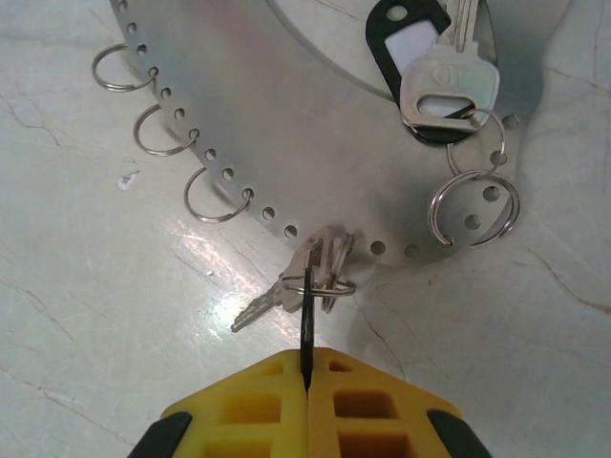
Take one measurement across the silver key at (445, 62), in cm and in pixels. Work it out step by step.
Real size ≈ 2.2 cm
Edges: (416, 60), (496, 68)
Apparent size = √((496 − 416)² + (68 − 60)²) = 80 px
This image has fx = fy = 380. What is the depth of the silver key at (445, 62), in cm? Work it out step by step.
Depth = focal length × real size / apparent size = 380 × 2.2 / 80 = 10.5 cm
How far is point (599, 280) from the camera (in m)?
0.099
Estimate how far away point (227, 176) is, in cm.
13.1
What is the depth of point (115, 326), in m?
0.149
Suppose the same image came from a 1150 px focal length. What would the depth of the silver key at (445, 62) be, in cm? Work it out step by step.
Depth = focal length × real size / apparent size = 1150 × 2.2 / 80 = 31.6 cm
